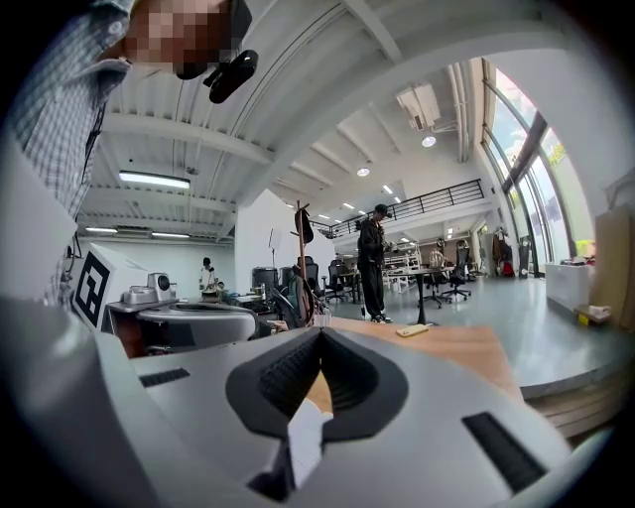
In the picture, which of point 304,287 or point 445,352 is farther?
point 304,287

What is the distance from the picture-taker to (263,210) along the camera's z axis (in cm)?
348.3

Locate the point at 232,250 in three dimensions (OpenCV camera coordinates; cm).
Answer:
(-280.4, -9.8, 438.1)

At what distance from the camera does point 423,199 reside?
15.306 ft

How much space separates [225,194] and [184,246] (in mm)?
2246

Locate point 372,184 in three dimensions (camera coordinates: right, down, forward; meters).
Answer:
(2.034, -2.722, 5.371)

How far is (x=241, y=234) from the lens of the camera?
296.1cm

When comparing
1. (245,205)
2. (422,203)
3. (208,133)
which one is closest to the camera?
(208,133)

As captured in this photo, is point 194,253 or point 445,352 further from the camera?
point 194,253

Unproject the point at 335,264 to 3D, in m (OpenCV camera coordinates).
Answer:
(0.390, 0.275, 3.769)

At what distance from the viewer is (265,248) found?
3.418 meters

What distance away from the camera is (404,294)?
3716 mm

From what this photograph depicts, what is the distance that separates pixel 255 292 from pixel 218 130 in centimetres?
224.4

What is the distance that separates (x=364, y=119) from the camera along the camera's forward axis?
3.378m

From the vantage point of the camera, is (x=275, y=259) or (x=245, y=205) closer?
(x=245, y=205)

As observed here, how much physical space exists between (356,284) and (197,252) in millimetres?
4608

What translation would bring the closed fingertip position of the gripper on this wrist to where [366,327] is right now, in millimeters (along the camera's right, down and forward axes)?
(273, 377, 687)

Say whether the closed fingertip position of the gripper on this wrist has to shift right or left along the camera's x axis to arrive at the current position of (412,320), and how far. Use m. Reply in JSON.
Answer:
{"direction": "right", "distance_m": 1.335}

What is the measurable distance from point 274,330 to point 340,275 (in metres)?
2.627

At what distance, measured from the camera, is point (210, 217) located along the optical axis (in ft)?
11.510

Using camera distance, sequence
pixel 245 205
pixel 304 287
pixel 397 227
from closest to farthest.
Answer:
pixel 304 287 → pixel 245 205 → pixel 397 227

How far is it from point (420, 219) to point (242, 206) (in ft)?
18.809

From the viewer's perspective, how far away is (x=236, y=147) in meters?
1.504

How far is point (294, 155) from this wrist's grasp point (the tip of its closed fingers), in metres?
2.103

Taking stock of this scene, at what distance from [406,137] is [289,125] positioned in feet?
14.747

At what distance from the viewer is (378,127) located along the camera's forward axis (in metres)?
3.607

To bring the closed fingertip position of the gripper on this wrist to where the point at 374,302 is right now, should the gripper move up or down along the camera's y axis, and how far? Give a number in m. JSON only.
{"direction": "down", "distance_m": 0.578}
